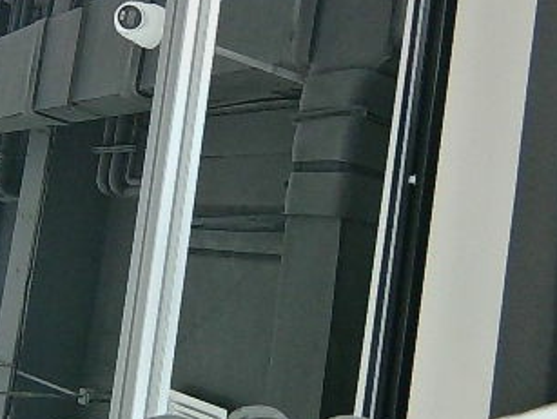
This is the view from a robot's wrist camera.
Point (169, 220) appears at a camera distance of 1.03 m.
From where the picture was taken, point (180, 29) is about 1.05 m away.
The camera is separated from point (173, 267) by 1.01 m.
